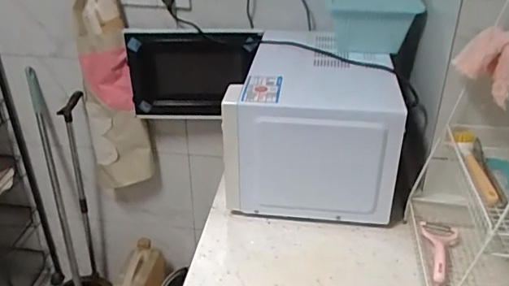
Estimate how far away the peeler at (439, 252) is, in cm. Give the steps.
Edges: (424, 221), (440, 284)
Actual span: about 11.6 cm
Apparent span = sqrt((440 - 424)^2 + (284 - 221)^2) = 65 px
Focal length: about 480 px
Distance from the camera = focal length * actual span / apparent span = 480 * 11.6 / 65 = 85.7 cm
